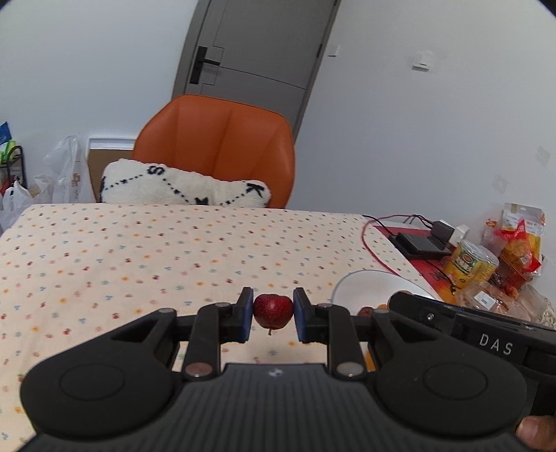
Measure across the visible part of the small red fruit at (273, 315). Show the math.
Physical size ≈ 2.0 cm
Endpoints: (273, 294), (273, 330)
Size in the image = 330 − 294 = 36 px
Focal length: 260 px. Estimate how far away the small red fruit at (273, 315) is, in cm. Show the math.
Distance = focal length × physical size ÷ size in the image = 260 × 2.0 ÷ 36 = 14.4 cm
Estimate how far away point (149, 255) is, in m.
0.299
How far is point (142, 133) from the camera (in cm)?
63.0
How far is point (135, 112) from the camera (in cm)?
123.2
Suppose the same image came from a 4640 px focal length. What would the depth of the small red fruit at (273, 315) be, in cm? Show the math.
Distance = focal length × physical size ÷ size in the image = 4640 × 2.0 ÷ 36 = 257.8 cm
